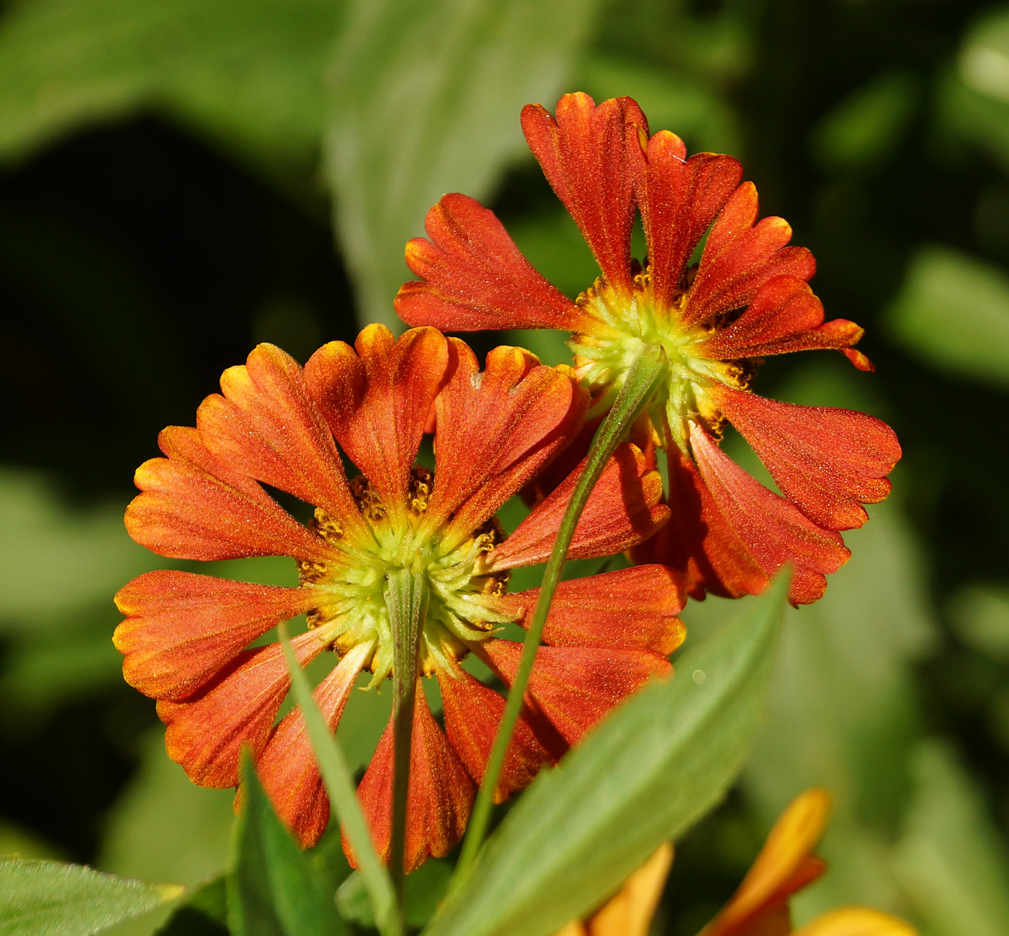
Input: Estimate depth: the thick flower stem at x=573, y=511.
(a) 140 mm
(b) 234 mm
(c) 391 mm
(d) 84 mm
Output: a
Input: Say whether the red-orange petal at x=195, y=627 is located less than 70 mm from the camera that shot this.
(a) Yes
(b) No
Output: b
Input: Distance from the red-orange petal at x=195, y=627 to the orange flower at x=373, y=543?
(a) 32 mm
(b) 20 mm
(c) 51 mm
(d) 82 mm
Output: b
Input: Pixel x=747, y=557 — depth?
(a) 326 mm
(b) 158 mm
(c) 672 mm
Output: b
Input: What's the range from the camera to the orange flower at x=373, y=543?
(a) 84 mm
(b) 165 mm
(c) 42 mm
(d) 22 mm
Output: b
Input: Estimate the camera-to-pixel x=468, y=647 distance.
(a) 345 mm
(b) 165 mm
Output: b
